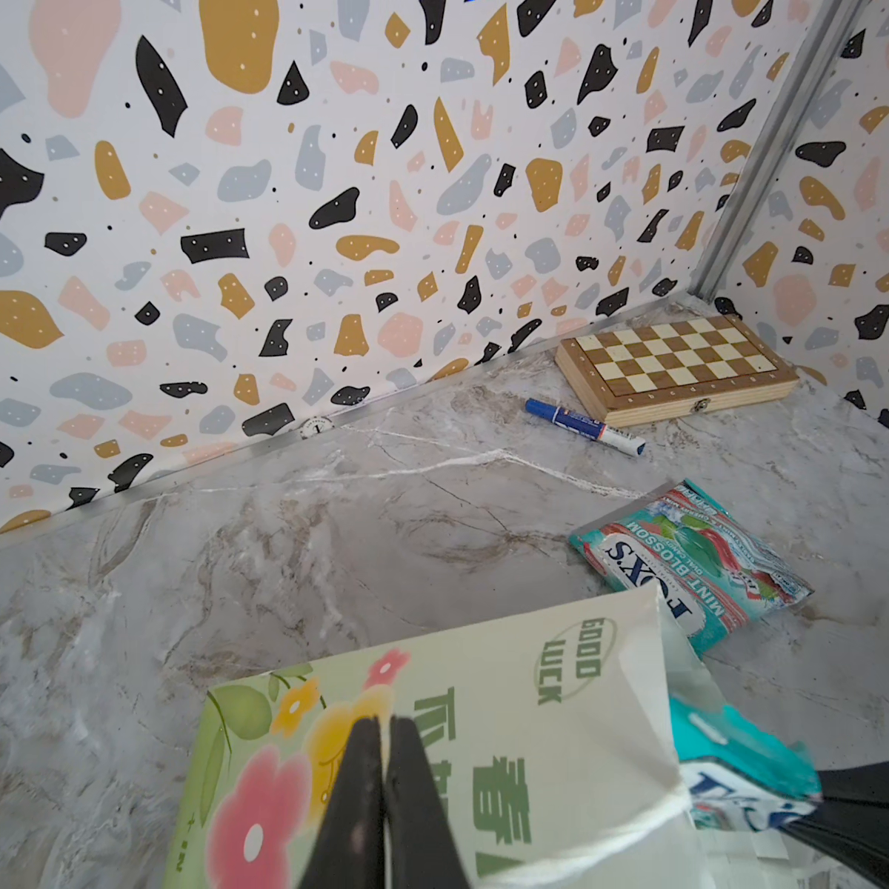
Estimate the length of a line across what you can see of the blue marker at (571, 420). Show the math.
True size ≈ 12.9 cm
Edges: (526, 402), (643, 449)
Size in the image = sqrt((643 - 526)^2 + (449 - 402)^2) = 126 px
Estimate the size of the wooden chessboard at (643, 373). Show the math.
True size ≈ 24.8 cm
Edges: (573, 386), (772, 350)
Size in the image = sqrt((772 - 573)^2 + (386 - 350)^2) = 202 px
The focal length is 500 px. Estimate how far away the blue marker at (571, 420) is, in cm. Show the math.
Distance = focal length * true size / size in the image = 500 * 12.9 / 126 = 51.2 cm
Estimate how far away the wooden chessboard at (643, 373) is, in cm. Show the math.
Distance = focal length * true size / size in the image = 500 * 24.8 / 202 = 61.4 cm
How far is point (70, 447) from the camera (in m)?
0.470
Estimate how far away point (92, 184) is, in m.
0.347
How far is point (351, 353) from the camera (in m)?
0.554
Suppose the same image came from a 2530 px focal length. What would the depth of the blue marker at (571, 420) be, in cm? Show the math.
Distance = focal length * true size / size in the image = 2530 * 12.9 / 126 = 259.0 cm
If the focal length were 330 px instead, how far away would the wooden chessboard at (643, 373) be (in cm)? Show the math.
Distance = focal length * true size / size in the image = 330 * 24.8 / 202 = 40.5 cm
